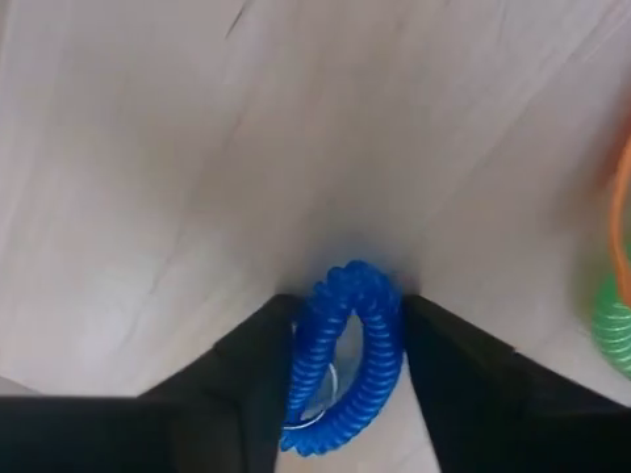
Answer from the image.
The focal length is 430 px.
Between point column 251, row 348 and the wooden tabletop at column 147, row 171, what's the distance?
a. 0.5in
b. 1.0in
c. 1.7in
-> c
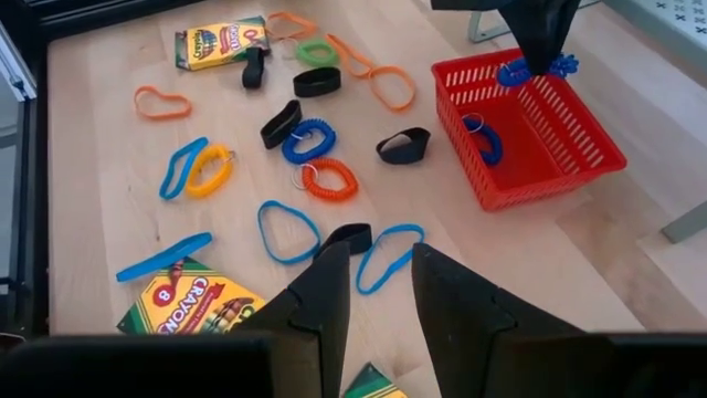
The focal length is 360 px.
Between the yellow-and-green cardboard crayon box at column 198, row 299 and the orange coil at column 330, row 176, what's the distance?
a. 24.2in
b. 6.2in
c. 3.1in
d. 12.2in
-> b
